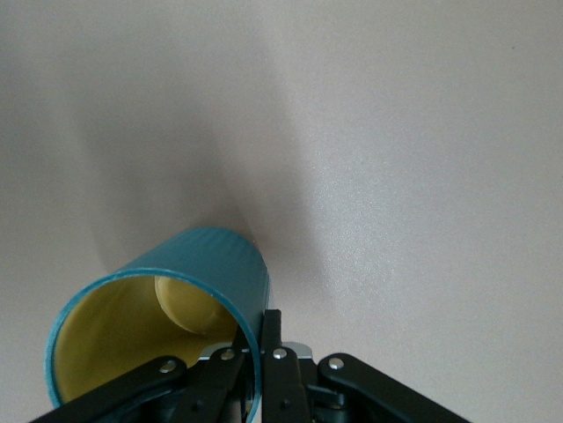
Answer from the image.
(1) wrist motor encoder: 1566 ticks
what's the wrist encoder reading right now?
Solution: The wrist motor encoder reads 1566 ticks.
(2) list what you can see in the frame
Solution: A blue cup with a yellow inside, black gripper fingers with metal screws, and a plain light grey surface.
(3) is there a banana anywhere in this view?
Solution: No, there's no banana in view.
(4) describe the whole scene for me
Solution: A blue cup with a yellow interior lies on its side on a plain light grey surface, with its open end facing the camera. Black gripper fingers with silver screws come in from the bottom edge, and one reaches the cup's rim. Soft shadows fall on the surface behind the cup, and the rest of it is empty.
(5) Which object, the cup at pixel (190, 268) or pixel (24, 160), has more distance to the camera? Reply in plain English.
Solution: Pixel (24, 160) is deeper.
